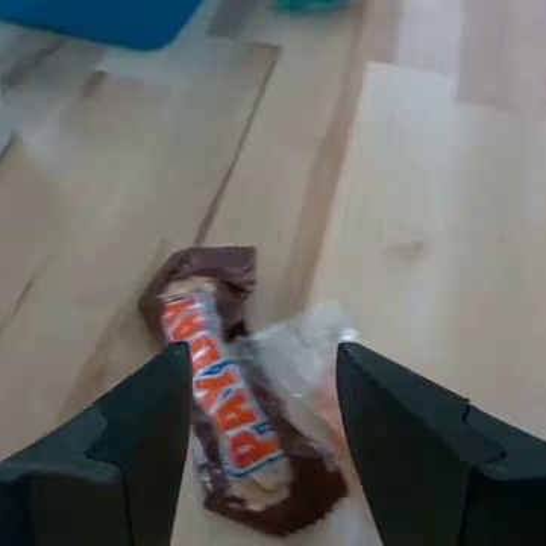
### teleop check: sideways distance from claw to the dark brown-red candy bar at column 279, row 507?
Right by 0.5 cm.

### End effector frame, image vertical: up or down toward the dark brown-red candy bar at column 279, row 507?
Down.

